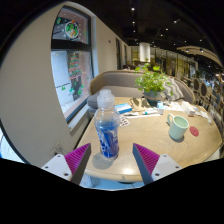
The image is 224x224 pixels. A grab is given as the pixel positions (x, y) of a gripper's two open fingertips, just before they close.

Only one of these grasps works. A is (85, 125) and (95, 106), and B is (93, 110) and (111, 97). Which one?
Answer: B

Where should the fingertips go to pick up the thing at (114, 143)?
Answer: [[93, 104], [120, 103]]

